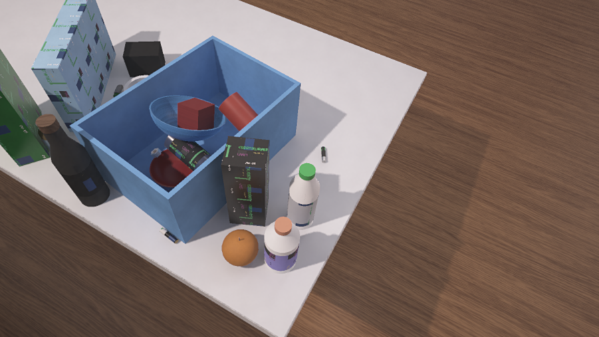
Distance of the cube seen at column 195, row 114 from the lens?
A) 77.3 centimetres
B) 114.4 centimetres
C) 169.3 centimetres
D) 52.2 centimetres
A
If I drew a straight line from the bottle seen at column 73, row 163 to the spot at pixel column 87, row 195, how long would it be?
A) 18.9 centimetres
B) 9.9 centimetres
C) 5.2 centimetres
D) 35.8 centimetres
B
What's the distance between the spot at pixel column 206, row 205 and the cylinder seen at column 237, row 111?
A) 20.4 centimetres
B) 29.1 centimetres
A
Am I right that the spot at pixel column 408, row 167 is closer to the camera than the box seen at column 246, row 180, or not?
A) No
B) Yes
A
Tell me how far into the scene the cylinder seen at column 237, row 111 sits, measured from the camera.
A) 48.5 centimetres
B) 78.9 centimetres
B
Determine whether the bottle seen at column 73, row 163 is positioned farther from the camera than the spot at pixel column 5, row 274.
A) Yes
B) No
B
